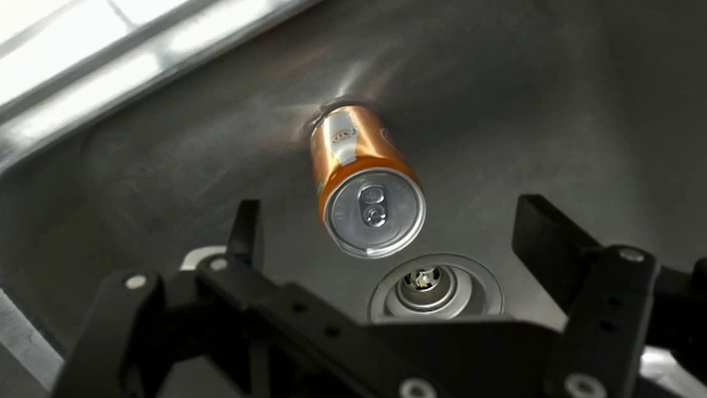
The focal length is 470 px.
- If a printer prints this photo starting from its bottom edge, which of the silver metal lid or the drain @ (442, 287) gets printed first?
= the drain
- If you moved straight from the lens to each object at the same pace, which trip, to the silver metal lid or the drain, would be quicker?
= the silver metal lid
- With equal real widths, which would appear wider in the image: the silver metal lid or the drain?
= the silver metal lid
